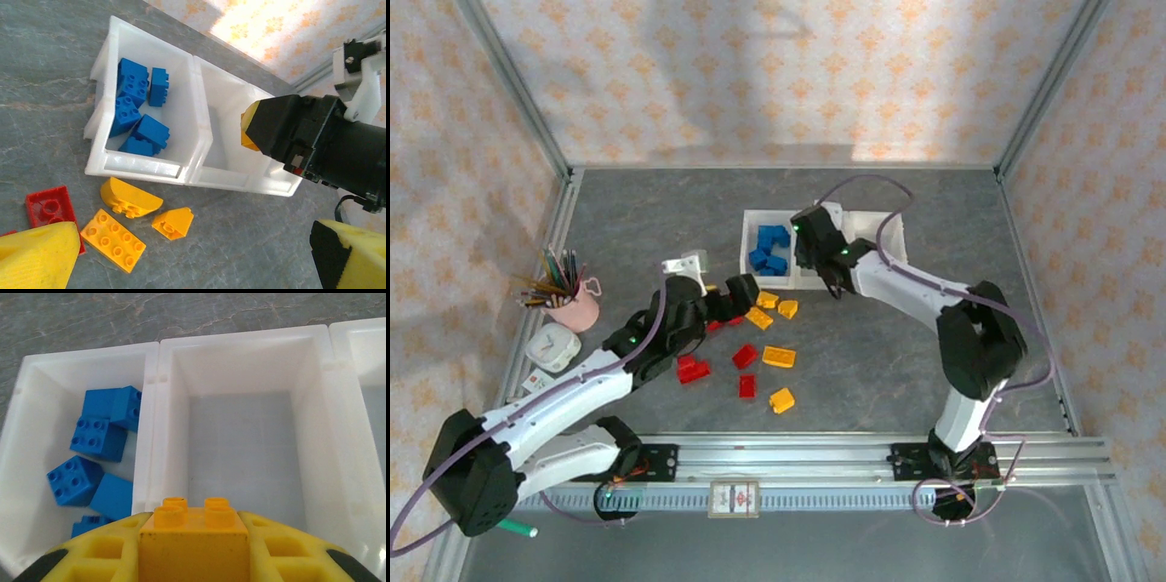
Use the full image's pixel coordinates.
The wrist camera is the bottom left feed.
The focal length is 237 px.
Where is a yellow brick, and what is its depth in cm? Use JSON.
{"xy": [193, 533], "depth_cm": 6.5}
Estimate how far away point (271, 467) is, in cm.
21.2
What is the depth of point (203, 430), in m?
0.233
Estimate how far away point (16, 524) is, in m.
0.176
